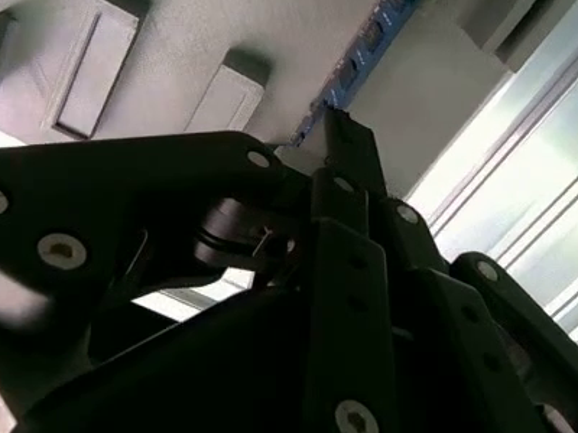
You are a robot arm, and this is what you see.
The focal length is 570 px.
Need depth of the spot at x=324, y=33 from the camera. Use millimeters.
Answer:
197
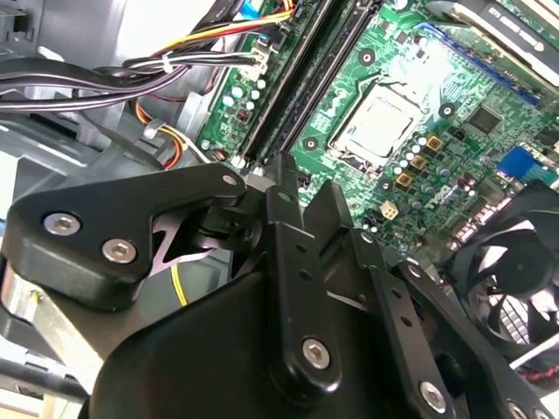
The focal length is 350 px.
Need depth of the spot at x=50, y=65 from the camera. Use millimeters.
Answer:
164
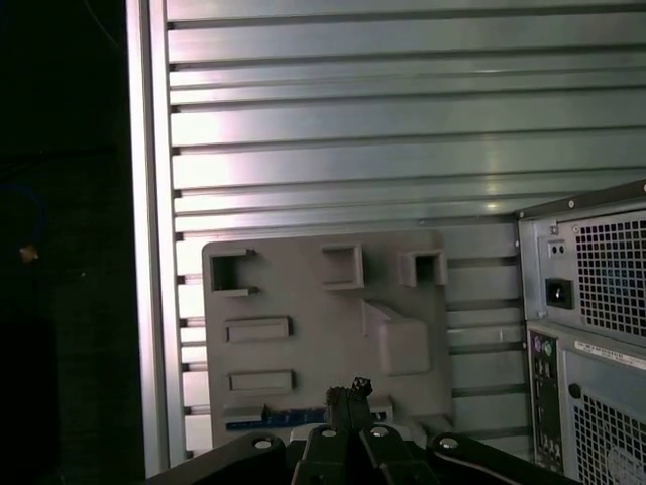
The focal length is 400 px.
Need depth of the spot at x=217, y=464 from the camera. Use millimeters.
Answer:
91
